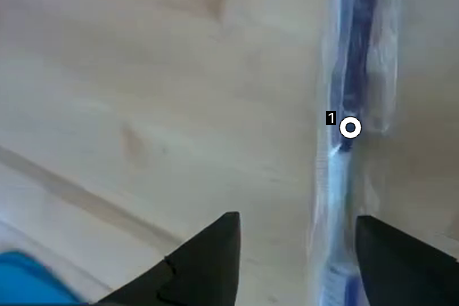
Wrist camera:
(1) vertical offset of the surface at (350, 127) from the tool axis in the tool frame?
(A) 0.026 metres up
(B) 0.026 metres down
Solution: (A) 0.026 metres up
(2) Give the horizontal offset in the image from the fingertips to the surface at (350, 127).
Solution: 0.017 metres right
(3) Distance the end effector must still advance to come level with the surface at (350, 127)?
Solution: 0.018 metres
